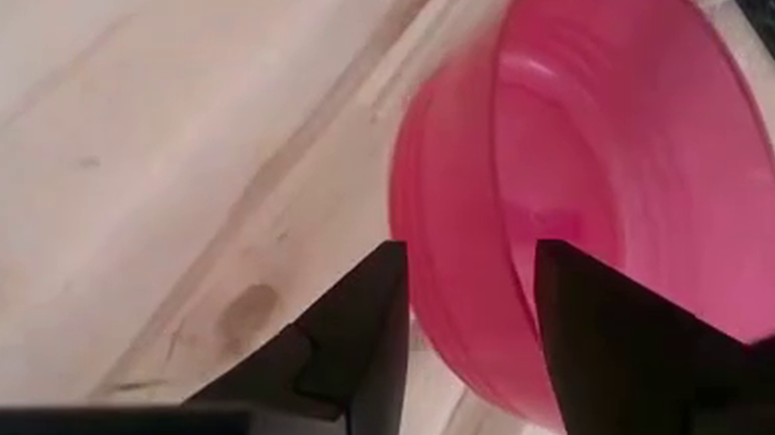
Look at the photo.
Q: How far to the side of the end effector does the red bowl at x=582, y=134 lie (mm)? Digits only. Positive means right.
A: +36
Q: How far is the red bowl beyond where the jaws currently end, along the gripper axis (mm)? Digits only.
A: 80
